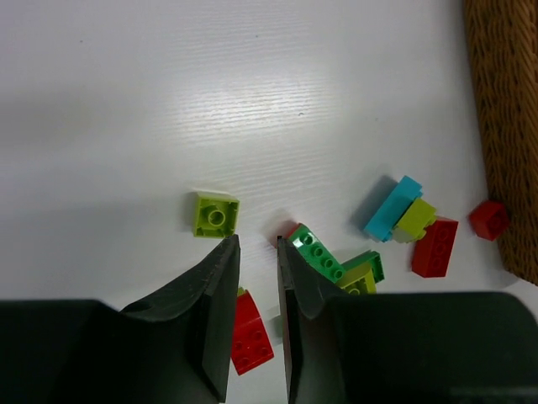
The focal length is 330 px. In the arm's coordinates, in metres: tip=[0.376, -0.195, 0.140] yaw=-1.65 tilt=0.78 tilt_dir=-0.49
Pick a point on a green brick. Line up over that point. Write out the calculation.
Green brick: at (217, 209)
Spot straight below the gripper: (209, 203)
Error right in the image ≈ 0.004 m
Error up in the image ≈ -0.005 m
Image right, in the arm's axes = (cos(yaw), sin(yaw)) = (cos(-1.65), sin(-1.65)) = (-0.079, -0.997)
Image up, in the arm's axes = (-sin(yaw), cos(yaw)) = (0.997, -0.079)
Move = error right · image right + error up · image up = 0.004 · (-0.079, -0.997) + (-0.005) · (0.997, -0.079) = (-0.005, -0.004) m
New position = tip + move = (0.376, -0.195) + (-0.005, -0.004) = (0.371, -0.199) m
Length of the move = √((-0.005)² + (-0.004)²) = 0.006 m
Already lined up (within 0.02 m)? 0.006 < 0.02, so yes
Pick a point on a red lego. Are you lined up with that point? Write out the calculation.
Red lego: at (432, 252)
Spot straight below the gripper: (209, 203)
Error right in the image ≈ 0.233 m
Error up in the image ≈ -0.070 m
Image right, in the arm's axes = (cos(yaw), sin(yaw)) = (cos(-1.65), sin(-1.65)) = (-0.079, -0.997)
Image up, in the arm's axes = (-sin(yaw), cos(yaw)) = (0.997, -0.079)
Move = error right · image right + error up · image up = 0.233 · (-0.079, -0.997) + (-0.070) · (0.997, -0.079) = (-0.088, -0.227) m
New position = tip + move = (0.376, -0.195) + (-0.088, -0.227) = (0.288, -0.422) m
Length of the move = √((-0.088)² + (-0.227)²) = 0.243 m
Lined up (within 0.02 m)? 0.243 ≥ 0.02, so no
